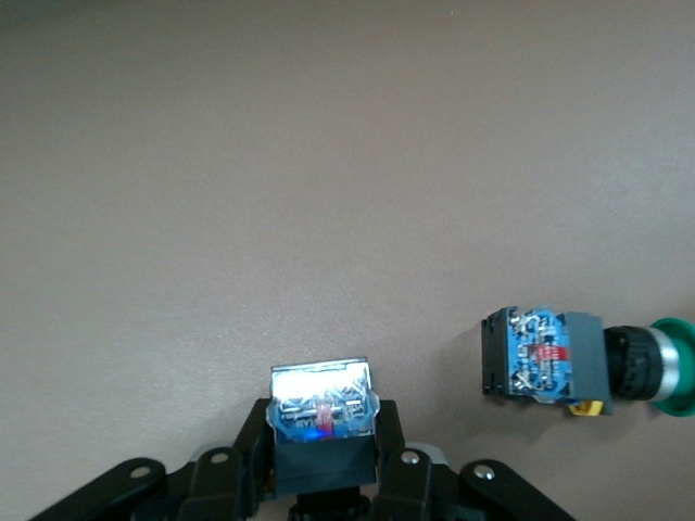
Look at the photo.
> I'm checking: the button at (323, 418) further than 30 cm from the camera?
no
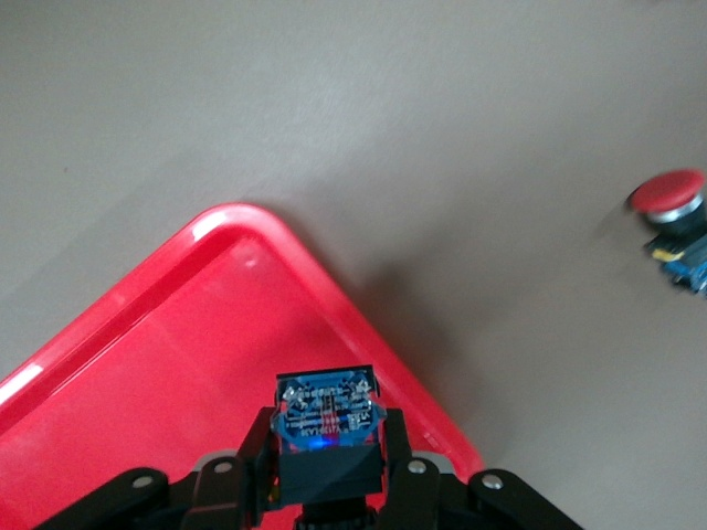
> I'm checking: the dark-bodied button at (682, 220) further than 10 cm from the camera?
yes
